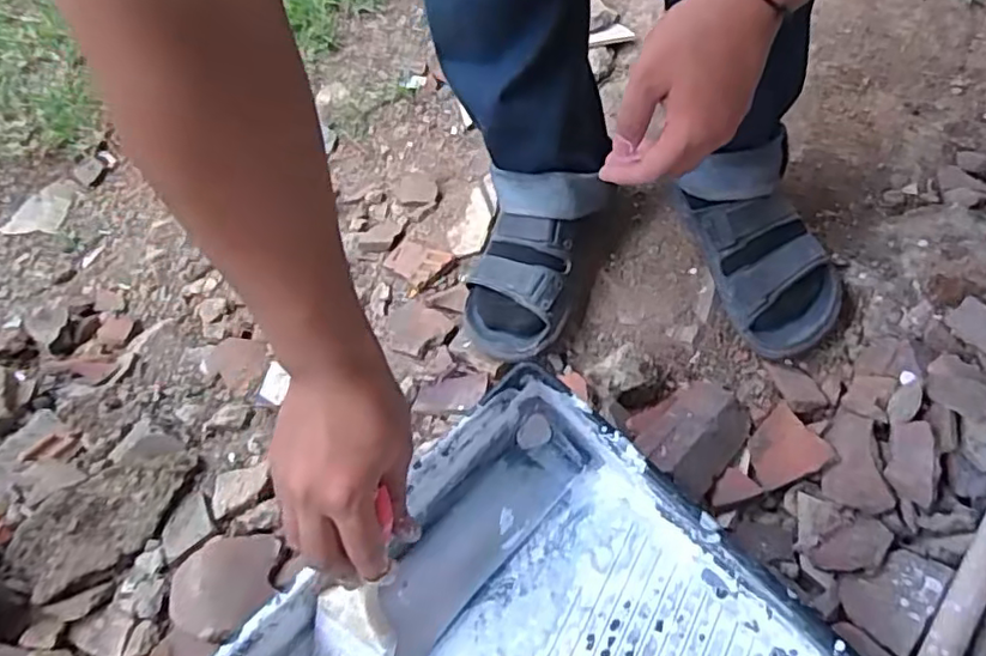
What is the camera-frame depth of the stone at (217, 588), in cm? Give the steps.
Edge pixels: (169, 588), (273, 588)
Physical size across the view ≈ 7.5 cm
Apparent size = 273 - 169 = 104 px
Focal length ≈ 690 px
Depth = focal length · physical size / apparent size = 690 · 7.5 / 104 = 49.8 cm
